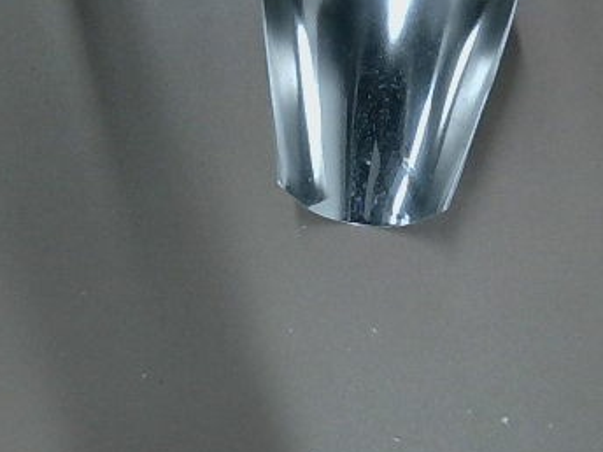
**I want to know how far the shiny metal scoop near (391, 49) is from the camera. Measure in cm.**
31.3 centimeters from the camera.

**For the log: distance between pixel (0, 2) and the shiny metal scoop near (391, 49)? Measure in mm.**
I get 165 millimeters.

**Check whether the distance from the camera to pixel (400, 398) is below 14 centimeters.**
no

